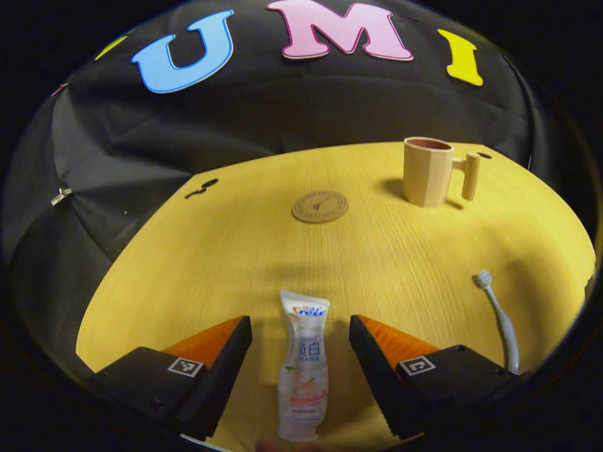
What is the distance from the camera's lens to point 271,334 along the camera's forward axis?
6.27 inches

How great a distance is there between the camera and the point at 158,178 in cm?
57.5

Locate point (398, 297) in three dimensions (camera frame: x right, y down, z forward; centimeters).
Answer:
(9.3, 7.7, 16.6)

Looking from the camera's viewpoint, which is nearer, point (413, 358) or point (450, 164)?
point (413, 358)

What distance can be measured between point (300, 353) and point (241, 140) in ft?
2.080

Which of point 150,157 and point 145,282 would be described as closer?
point 145,282

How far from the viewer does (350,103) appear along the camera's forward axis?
456mm

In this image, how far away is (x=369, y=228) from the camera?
0.258m

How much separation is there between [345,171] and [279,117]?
28.5 centimetres

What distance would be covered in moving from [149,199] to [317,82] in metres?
0.716

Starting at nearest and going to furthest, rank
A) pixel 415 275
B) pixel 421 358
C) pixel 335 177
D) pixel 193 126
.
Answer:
pixel 421 358
pixel 415 275
pixel 335 177
pixel 193 126

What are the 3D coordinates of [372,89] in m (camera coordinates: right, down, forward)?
(0.194, -0.428, 0.406)

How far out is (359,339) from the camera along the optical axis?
0.111 meters

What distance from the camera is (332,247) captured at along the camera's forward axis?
244mm

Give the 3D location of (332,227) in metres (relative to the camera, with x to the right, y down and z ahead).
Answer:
(0.043, 0.002, 0.277)

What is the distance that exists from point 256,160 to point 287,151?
10.7 centimetres

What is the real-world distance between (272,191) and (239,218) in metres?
0.110

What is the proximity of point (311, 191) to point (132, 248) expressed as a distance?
0.425m

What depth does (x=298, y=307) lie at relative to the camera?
16.2 cm

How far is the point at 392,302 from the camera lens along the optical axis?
163 mm

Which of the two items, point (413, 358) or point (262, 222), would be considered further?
point (262, 222)

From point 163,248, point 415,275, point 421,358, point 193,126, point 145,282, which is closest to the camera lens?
point 421,358

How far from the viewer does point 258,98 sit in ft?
1.450
